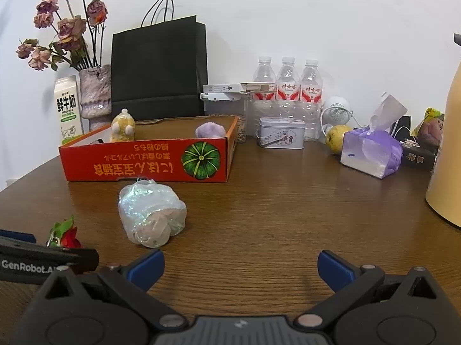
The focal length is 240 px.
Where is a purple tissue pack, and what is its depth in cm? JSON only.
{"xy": [370, 153], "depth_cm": 39.1}
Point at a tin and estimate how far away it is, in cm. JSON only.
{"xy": [281, 132], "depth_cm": 51.9}
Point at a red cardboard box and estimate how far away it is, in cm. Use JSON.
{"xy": [146, 164], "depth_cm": 35.0}
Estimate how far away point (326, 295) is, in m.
0.172
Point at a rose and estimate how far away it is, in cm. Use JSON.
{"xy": [65, 234], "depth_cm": 16.9}
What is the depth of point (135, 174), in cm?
35.9
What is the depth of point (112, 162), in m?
0.348
